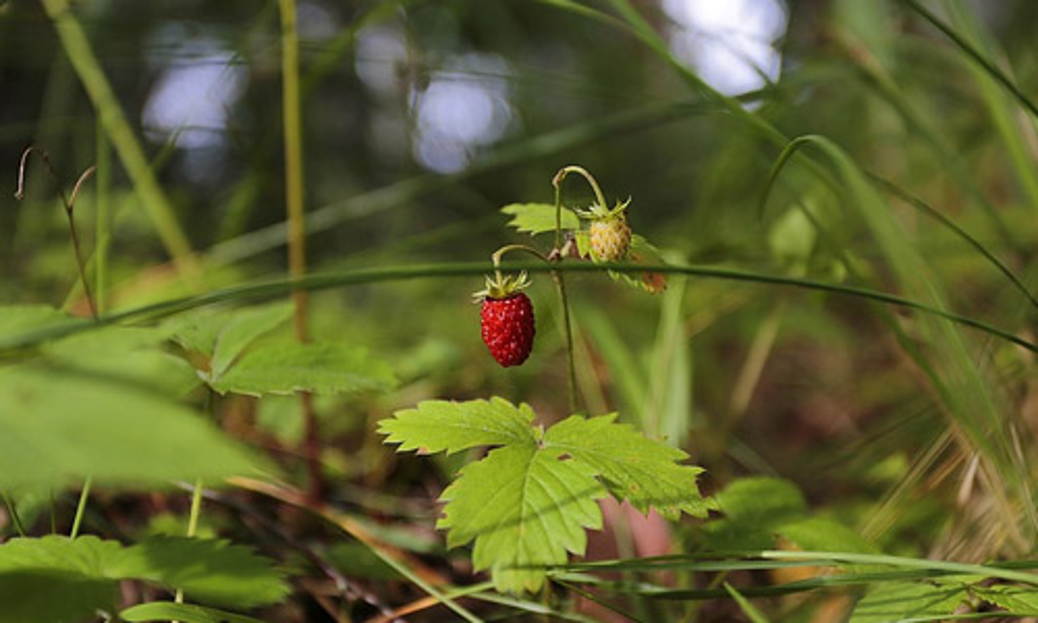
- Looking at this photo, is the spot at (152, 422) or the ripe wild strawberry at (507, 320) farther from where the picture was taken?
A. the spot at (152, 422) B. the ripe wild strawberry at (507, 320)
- B.
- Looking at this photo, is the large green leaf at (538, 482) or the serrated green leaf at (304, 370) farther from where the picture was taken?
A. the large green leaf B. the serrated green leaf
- B.
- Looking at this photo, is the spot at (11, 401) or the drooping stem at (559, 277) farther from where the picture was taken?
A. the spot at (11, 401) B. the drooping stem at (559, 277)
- B.
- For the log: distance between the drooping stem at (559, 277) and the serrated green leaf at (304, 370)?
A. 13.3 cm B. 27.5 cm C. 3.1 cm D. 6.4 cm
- D.
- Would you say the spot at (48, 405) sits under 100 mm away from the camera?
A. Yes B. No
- B.
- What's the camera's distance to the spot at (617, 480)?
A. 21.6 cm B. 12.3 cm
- A.
